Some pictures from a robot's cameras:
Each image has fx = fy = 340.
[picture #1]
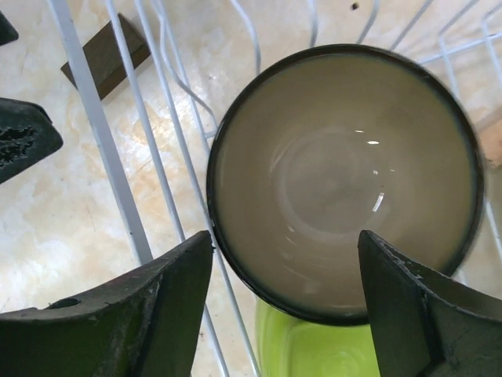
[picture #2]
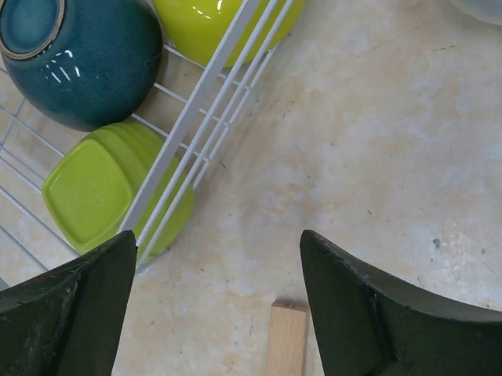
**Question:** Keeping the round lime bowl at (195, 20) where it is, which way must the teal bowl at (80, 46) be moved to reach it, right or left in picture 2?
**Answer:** Right

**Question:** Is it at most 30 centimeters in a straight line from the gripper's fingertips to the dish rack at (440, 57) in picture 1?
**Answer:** Yep

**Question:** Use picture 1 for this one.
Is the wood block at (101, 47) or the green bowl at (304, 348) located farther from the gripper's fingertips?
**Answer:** The wood block

